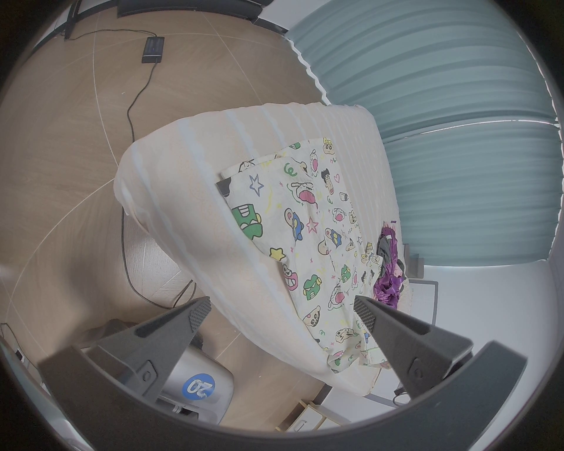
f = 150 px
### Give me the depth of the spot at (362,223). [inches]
18.9 inches

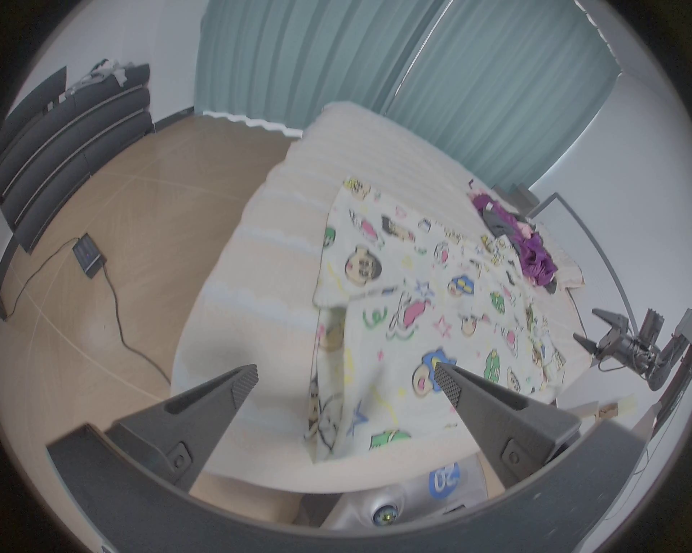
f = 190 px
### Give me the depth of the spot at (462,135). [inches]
45.2 inches

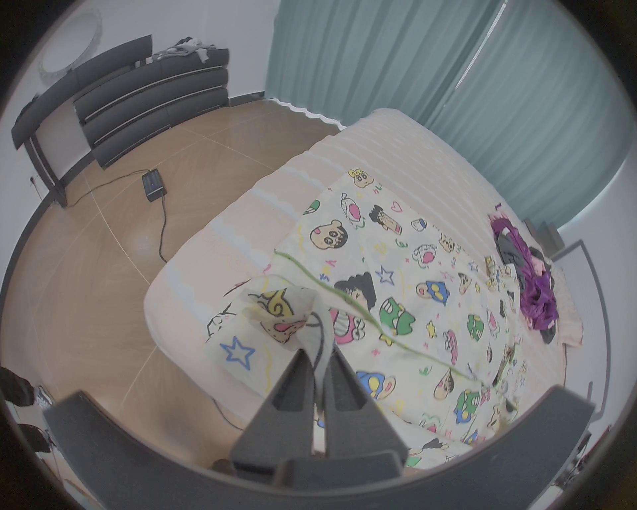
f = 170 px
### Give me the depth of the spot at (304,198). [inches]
9.4 inches

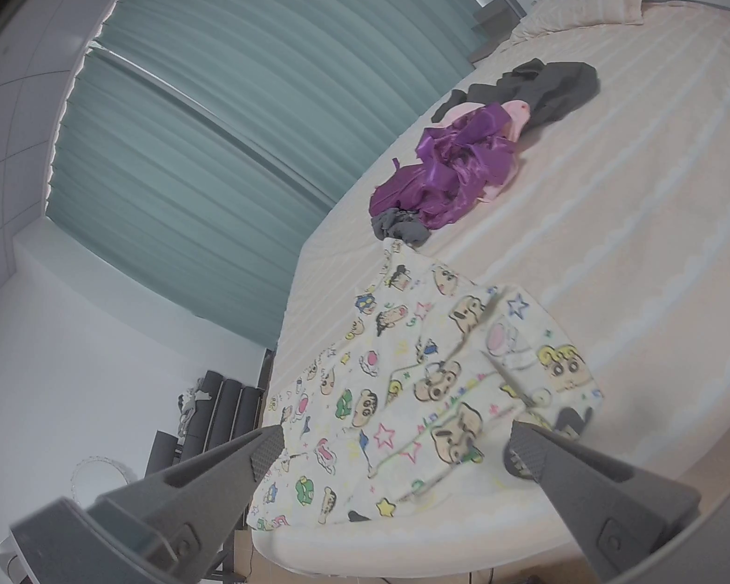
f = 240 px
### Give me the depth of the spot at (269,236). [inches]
69.6 inches

